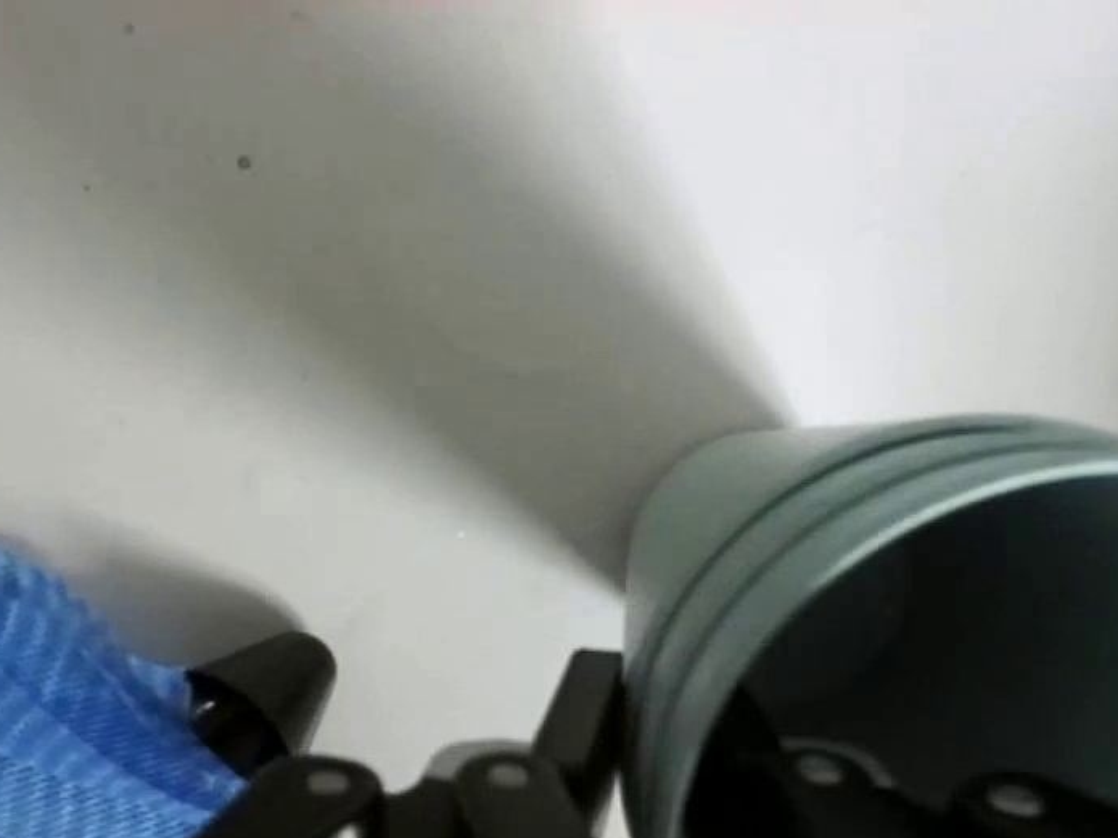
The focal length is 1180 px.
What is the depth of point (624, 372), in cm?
26.4
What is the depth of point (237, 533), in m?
0.265
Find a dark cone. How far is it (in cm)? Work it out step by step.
Pixel: (261, 689)
Endpoints: (197, 733), (333, 676)
Apparent span = sqrt((333 - 197)^2 + (733 - 676)^2) = 147 px
Actual span: about 3.3 cm
Distance = focal length * actual span / apparent span = 1180 * 3.3 / 147 = 26.5 cm
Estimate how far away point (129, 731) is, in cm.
25.8
